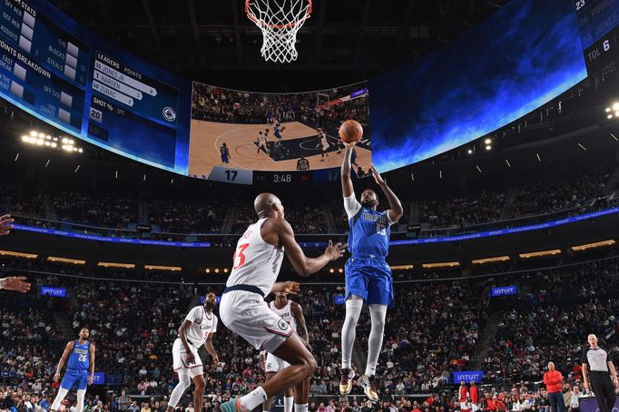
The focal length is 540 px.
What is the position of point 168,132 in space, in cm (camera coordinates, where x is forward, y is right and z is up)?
(2932, -762, 394)

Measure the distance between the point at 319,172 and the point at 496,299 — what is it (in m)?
12.4

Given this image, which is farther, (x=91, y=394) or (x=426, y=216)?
(x=426, y=216)

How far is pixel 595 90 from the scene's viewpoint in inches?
1094

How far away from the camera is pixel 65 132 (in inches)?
990

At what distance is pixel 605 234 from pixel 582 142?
18.8 ft

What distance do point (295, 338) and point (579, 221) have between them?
1086 inches

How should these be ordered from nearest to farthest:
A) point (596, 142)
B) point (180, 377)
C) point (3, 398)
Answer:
point (180, 377) < point (3, 398) < point (596, 142)

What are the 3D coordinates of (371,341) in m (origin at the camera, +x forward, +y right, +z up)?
(7.13, 0.82, -1.79)

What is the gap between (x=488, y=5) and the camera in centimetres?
2904

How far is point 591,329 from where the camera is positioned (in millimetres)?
25248

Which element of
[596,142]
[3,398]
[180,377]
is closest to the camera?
[180,377]

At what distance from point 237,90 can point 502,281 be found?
1938 cm

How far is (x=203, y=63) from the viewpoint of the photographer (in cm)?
3223

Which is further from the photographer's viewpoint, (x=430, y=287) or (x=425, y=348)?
(x=430, y=287)

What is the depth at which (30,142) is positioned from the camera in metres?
30.2

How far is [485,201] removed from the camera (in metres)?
34.2

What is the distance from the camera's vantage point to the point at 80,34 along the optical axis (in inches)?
1039

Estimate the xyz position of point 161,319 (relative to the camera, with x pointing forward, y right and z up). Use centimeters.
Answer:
(2981, -818, -628)

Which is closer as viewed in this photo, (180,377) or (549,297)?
(180,377)

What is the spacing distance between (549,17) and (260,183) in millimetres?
17435

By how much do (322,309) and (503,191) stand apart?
545 inches

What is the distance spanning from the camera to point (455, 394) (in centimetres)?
2322
